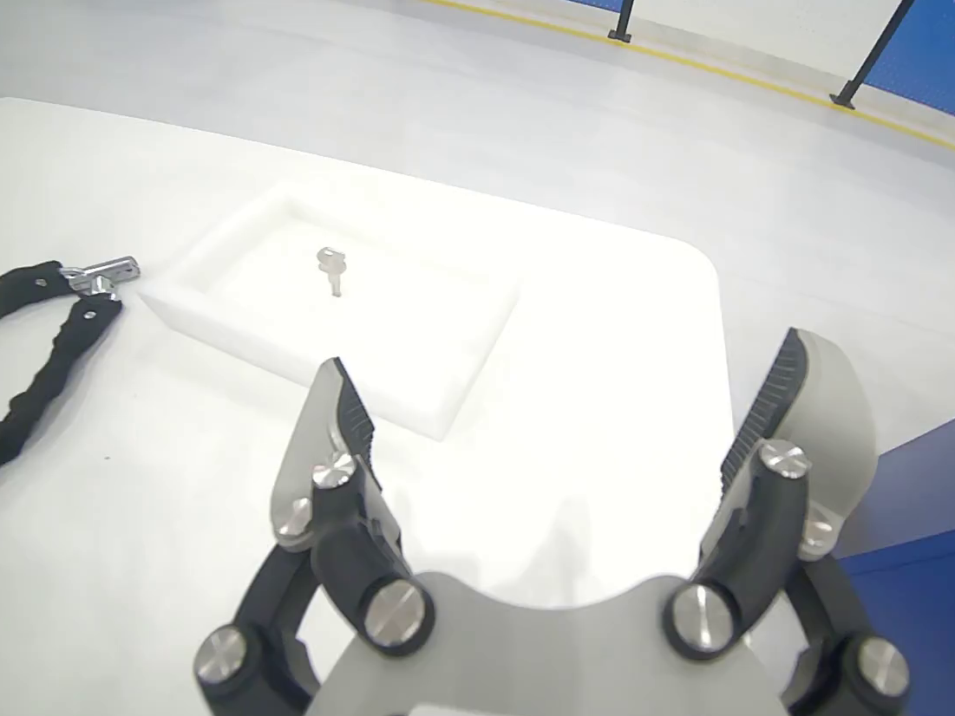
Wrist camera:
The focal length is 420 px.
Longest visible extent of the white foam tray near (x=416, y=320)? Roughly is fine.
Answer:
approx. 26 centimeters
